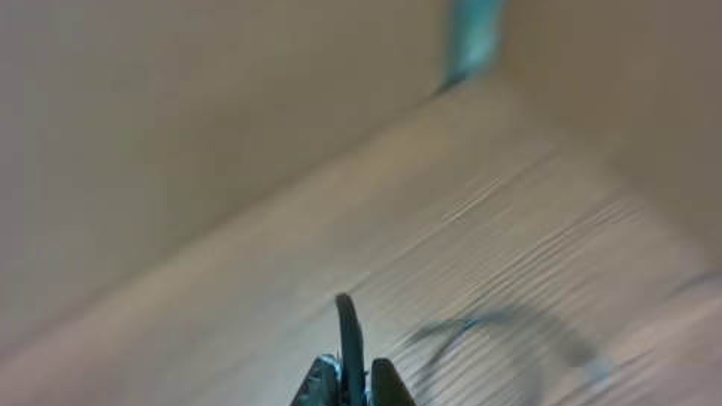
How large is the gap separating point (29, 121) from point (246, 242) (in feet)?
0.874

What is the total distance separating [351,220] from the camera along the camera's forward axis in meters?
0.595

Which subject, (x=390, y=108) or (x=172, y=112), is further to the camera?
(x=390, y=108)

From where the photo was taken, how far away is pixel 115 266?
56.5cm

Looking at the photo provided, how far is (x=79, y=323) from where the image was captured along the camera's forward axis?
57.0cm

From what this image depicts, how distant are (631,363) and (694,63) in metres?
0.283

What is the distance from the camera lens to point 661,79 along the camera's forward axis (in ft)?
1.462

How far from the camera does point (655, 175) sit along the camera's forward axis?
515 mm

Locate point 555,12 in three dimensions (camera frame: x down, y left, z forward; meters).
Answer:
(-0.206, -0.211, 0.519)

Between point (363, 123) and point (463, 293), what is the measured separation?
260 mm

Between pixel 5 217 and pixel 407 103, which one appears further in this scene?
pixel 407 103

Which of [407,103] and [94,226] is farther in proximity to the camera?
[407,103]

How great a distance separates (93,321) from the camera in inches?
22.38

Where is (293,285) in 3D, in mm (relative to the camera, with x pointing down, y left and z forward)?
(95, 78, 559)

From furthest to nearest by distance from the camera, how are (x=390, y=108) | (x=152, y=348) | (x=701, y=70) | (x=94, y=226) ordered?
1. (x=390, y=108)
2. (x=152, y=348)
3. (x=94, y=226)
4. (x=701, y=70)

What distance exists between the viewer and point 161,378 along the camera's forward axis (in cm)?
52.2

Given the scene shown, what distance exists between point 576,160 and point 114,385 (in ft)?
1.953

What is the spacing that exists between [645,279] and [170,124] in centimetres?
51.3

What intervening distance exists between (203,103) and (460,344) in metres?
0.357

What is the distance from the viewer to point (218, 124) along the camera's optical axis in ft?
1.678

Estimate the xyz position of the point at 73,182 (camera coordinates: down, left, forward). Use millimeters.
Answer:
(-19, 273, 460)

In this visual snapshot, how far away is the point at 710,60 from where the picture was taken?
39.6cm

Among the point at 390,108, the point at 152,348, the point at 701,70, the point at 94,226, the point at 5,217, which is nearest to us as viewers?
the point at 701,70
